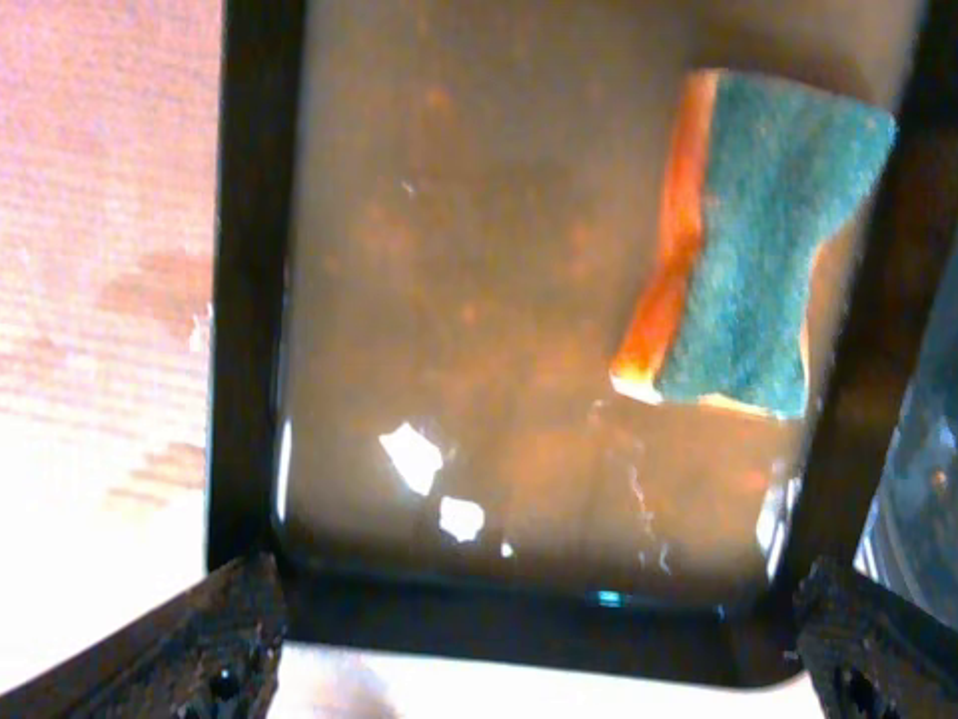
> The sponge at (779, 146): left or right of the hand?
right
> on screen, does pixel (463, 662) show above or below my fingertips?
below
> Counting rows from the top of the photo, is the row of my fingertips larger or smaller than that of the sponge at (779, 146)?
larger
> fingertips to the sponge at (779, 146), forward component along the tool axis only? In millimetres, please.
~112 mm
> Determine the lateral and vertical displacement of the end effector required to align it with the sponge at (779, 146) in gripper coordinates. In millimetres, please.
65 mm right, then 47 mm up
